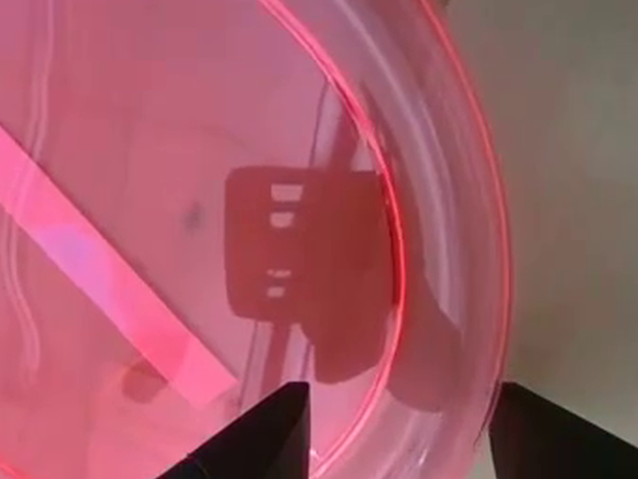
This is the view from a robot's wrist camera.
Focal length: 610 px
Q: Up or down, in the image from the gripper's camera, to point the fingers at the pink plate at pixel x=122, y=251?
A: up
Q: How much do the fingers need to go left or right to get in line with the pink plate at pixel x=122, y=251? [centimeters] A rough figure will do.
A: left 5 cm
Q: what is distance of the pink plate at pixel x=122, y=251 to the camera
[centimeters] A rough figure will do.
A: 11 cm
